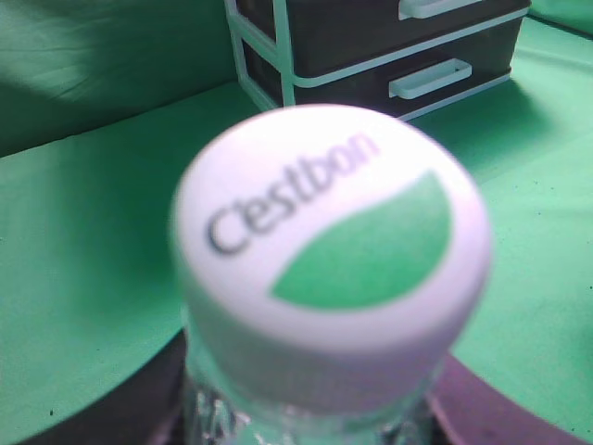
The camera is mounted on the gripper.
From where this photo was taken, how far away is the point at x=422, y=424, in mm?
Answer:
71 millimeters
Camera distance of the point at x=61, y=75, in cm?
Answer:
59.1 centimeters
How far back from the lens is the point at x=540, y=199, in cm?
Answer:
48.2 centimeters
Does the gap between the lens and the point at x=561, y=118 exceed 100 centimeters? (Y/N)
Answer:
N
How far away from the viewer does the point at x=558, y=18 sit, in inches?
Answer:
30.2 inches
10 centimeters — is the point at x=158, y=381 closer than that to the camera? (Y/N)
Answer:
Y
